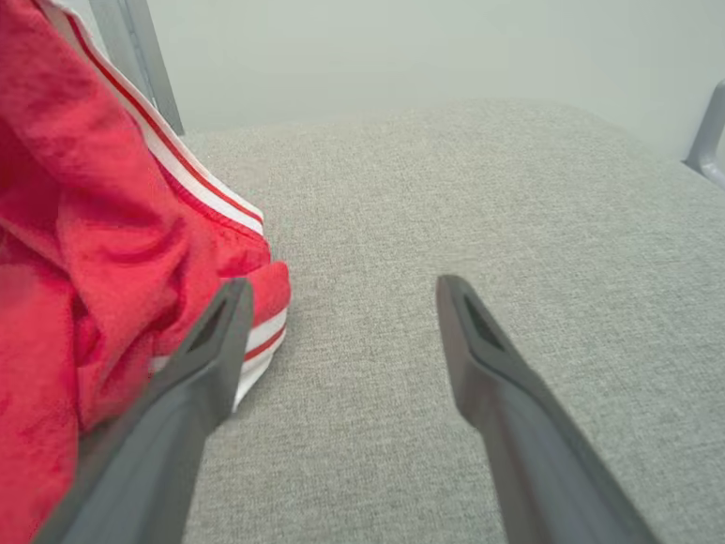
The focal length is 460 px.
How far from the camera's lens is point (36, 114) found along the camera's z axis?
0.162 m

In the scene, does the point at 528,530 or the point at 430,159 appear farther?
the point at 430,159

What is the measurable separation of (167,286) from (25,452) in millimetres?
70

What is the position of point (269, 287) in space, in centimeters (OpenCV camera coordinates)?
(-4.1, 0.7, 20.0)

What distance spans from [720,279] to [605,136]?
185mm

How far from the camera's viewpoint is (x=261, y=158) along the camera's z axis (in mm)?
365

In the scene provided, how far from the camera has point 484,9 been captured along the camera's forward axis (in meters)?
0.697

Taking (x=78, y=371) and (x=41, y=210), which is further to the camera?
(x=41, y=210)

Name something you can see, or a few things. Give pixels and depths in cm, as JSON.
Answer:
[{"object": "garment", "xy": [10, 275], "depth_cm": 17.8}]

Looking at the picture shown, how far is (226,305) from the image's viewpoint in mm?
94

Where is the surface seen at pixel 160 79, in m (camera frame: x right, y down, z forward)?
(-0.310, -0.296, 0.674)

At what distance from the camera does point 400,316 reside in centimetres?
22.9

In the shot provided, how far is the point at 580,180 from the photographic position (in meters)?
0.328

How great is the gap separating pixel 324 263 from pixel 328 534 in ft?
0.449

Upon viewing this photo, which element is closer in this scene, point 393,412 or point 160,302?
point 160,302

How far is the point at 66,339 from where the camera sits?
15.7cm

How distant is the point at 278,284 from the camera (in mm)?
204

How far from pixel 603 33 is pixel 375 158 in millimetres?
623
